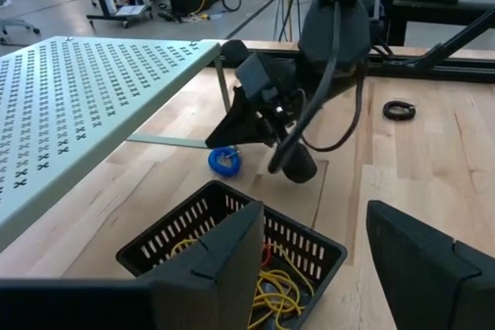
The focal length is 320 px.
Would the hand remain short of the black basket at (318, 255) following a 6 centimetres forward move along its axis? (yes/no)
yes

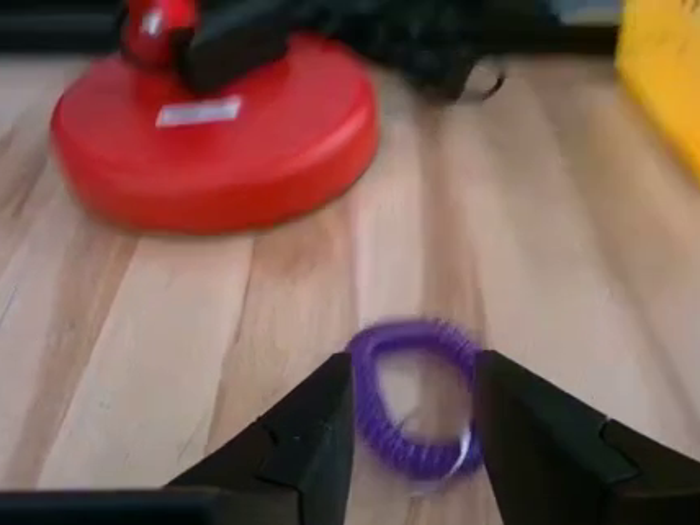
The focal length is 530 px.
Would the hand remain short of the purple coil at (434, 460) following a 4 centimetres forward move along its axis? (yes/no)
no

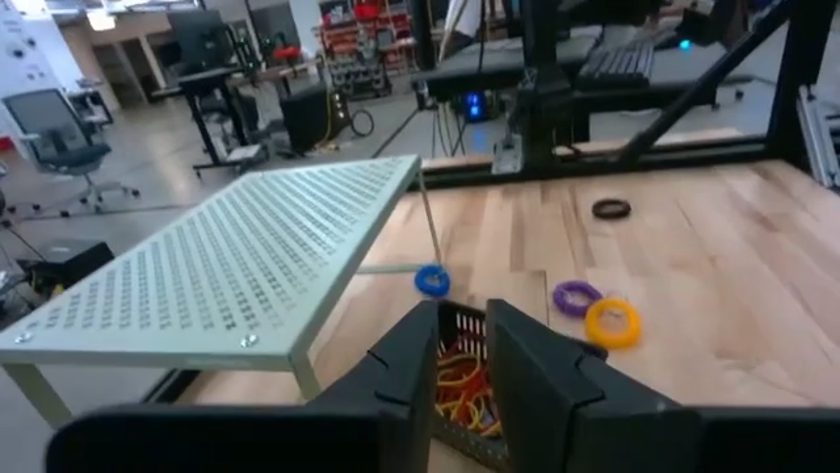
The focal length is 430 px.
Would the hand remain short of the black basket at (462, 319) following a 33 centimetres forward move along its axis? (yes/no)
no

